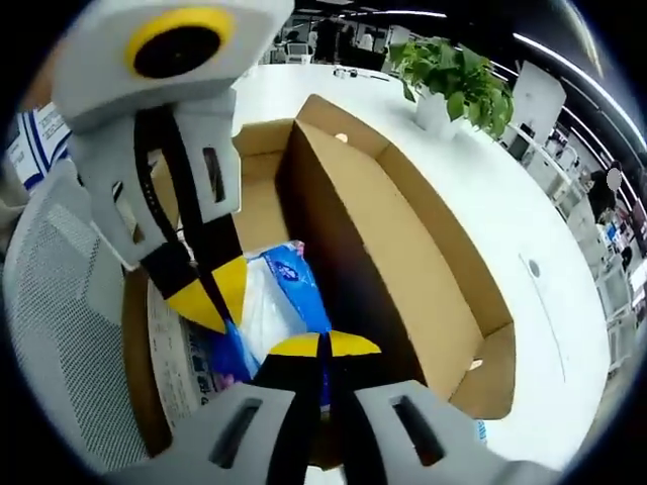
(1) Along the optical axis, what's the offset from the point at <437, 304> to the point at <365, 71>?
Options: 20.1 inches | 39.0 inches | 10.3 inches
Solution: 39.0 inches
(2) Along the camera's optical axis, how much farther is the point at <355, 97> than the point at <326, 165>?
Options: 28.9 inches | 16.9 inches | 9.9 inches | 5.8 inches
Solution: 16.9 inches
(3) Find the distance between the point at <488, 353> and the camera.
Options: 3.3 inches | 4.7 inches
Solution: 4.7 inches
(4) Camera distance of the point at <319, 188>?
Options: 6.9 inches | 3.4 inches | 13.9 inches
Solution: 6.9 inches
(5) Let me know the depth of the point at <188, 295>.
Options: 12.6 inches | 3.3 inches | 6.5 inches
Solution: 3.3 inches
